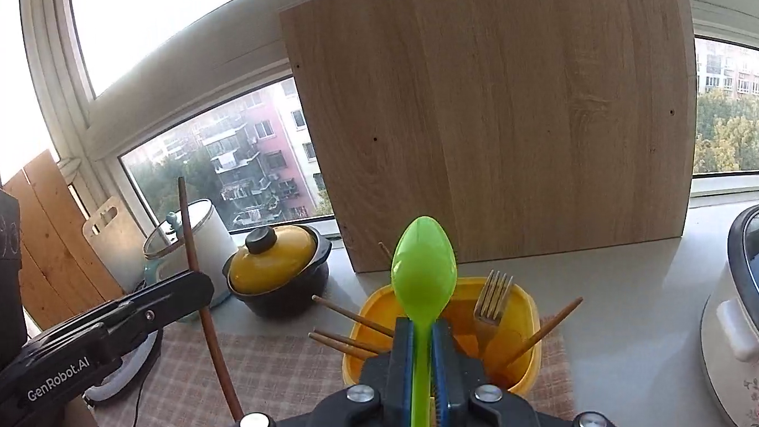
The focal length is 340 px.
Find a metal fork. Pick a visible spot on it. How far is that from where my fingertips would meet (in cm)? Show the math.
Where the fingertips would meet: at (419, 331), depth ≈ 12.9 cm
Metal fork: at (495, 293), depth ≈ 26.8 cm
Ahead = object depth - fingertip depth = 26.8 - 12.9 = 13.9 cm
Right of the fingertips ≈ 6.3 cm
Down from the fingertips ≈ 0.9 cm
Distance = √(ahead² + right² + down²) = √(13.9² + 6.3² + 0.9²) = 15.3 cm
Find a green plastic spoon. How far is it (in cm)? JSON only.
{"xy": [424, 263], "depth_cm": 12.6}
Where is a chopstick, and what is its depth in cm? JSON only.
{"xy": [353, 316], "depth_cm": 27.0}
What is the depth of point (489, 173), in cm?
43.4
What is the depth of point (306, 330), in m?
0.464
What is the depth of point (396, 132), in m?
0.420
